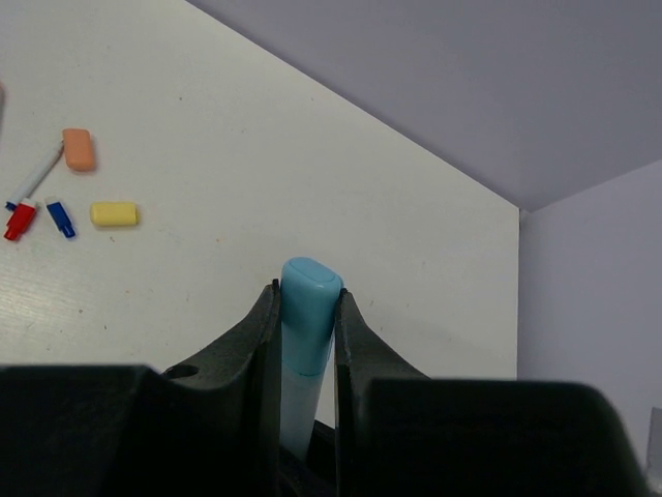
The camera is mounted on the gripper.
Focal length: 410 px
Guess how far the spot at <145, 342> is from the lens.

around 39.6 cm

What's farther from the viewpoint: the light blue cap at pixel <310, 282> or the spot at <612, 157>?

the spot at <612, 157>

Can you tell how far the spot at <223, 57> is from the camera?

around 53.6 cm

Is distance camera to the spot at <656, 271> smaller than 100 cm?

yes

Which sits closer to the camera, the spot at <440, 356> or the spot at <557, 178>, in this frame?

the spot at <440, 356>

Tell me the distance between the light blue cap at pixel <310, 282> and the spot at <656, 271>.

around 63.2 cm

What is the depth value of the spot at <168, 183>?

around 45.1 cm

